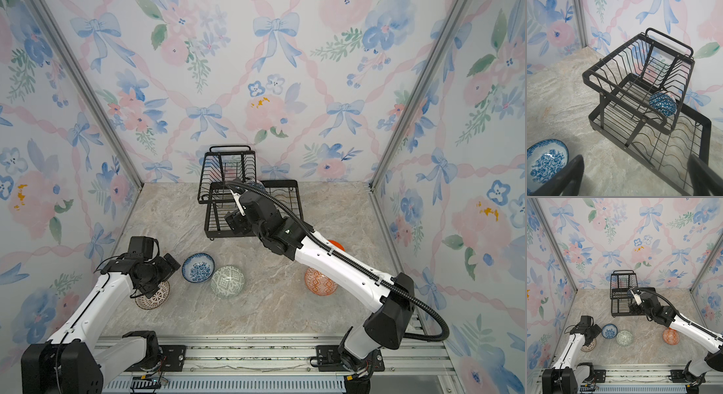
[INFO] lateral move to align with the dark-blue bowl at 663,104: Right by 11 cm
